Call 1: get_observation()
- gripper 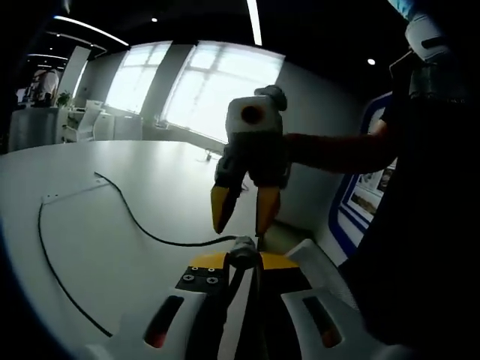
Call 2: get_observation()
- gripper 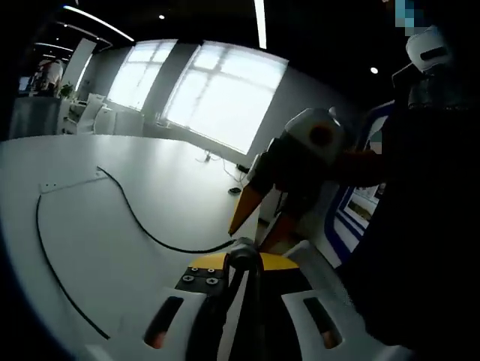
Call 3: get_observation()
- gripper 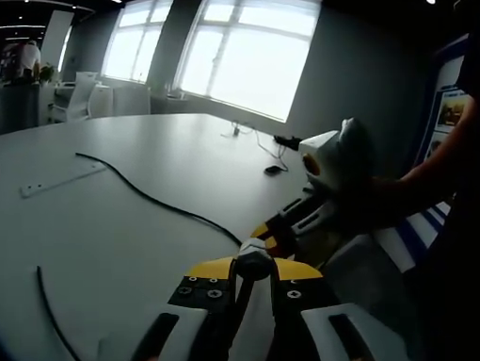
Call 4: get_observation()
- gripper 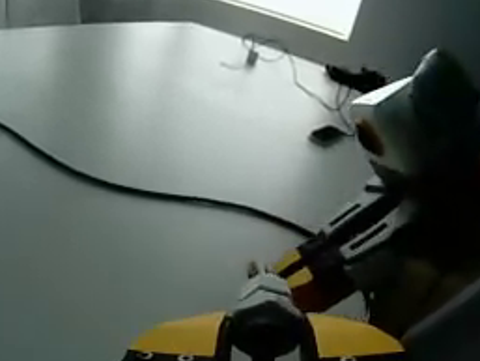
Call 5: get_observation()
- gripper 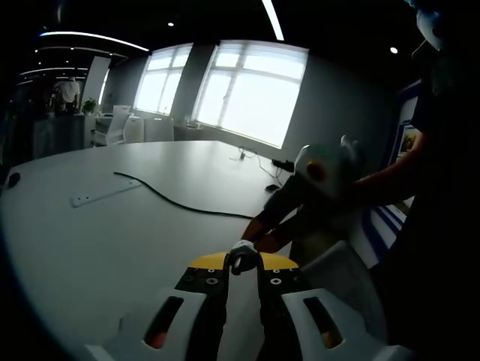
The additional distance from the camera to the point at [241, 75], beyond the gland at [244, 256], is 227 cm.
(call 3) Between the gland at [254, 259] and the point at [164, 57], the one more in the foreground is the gland at [254, 259].
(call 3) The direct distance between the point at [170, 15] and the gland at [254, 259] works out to 396 cm.
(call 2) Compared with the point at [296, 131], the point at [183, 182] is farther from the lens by 57 cm.
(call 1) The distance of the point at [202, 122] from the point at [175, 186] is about 218 cm.
